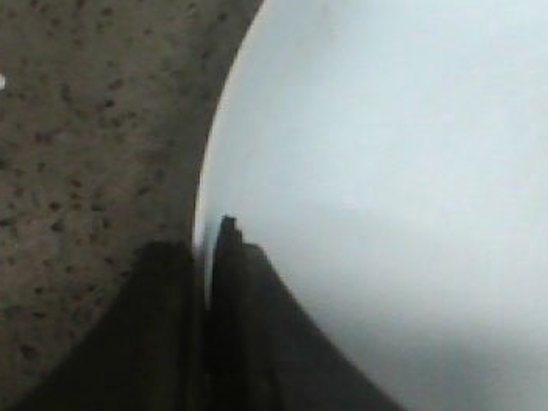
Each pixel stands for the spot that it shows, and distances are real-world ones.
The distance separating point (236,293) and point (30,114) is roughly 0.06 m.
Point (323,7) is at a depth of 0.15 m.
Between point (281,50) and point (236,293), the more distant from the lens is point (281,50).
